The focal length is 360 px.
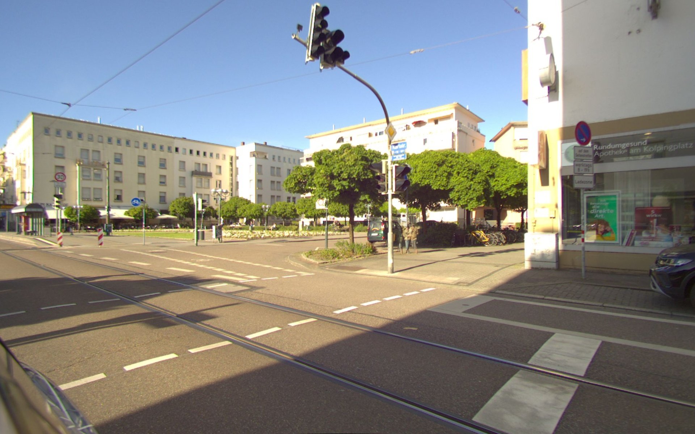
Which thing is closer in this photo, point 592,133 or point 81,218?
point 592,133

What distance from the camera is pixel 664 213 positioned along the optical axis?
361 inches

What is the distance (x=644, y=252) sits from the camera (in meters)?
9.03

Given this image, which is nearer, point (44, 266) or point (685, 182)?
point (685, 182)

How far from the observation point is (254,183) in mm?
79434

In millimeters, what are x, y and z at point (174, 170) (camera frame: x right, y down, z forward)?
(-34320, -9099, 73815)

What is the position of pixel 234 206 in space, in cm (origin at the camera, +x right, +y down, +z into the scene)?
(-1868, -161, 6271)

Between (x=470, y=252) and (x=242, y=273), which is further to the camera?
(x=470, y=252)

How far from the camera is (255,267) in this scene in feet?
39.6

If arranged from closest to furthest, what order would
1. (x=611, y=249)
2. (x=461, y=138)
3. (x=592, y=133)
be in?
1. (x=592, y=133)
2. (x=611, y=249)
3. (x=461, y=138)

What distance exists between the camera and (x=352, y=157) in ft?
46.4

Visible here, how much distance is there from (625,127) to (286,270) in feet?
33.0

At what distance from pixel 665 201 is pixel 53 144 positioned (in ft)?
247

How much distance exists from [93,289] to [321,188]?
8.92 meters

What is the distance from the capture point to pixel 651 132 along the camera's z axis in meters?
9.50

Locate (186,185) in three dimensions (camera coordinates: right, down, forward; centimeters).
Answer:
(-3257, -610, 7560)

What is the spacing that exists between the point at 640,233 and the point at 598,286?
3.13 meters

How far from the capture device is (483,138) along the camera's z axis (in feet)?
200

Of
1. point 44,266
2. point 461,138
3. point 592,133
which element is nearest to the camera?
point 592,133

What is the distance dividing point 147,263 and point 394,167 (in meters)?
9.34

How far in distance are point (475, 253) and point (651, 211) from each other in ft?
20.4

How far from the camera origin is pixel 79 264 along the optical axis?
42.9 ft

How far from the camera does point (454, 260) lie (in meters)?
12.2
